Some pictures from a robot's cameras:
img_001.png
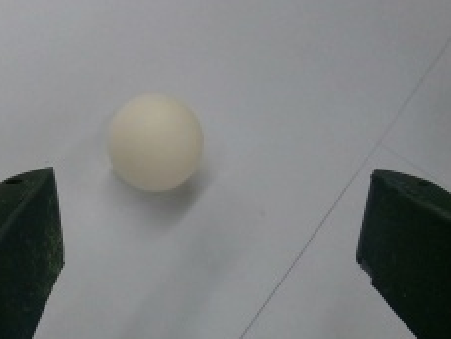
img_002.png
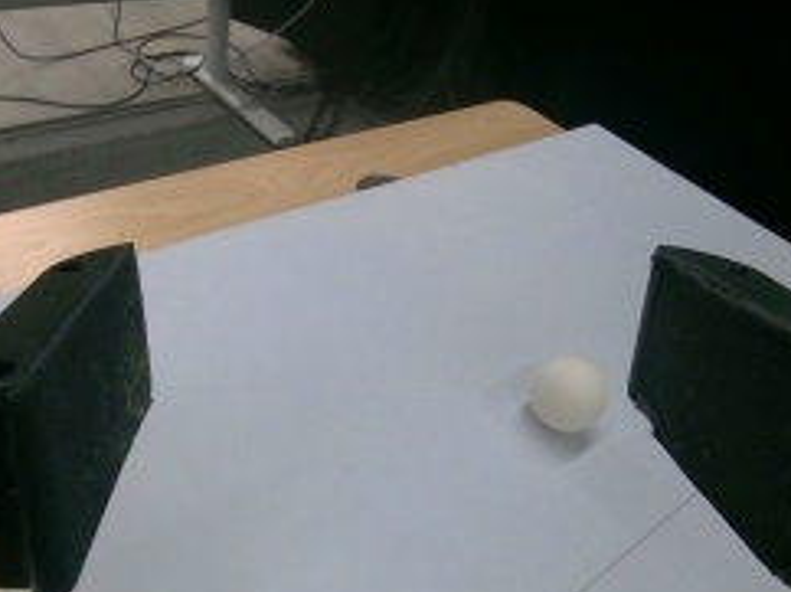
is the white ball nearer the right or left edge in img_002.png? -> right
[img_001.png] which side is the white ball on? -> left
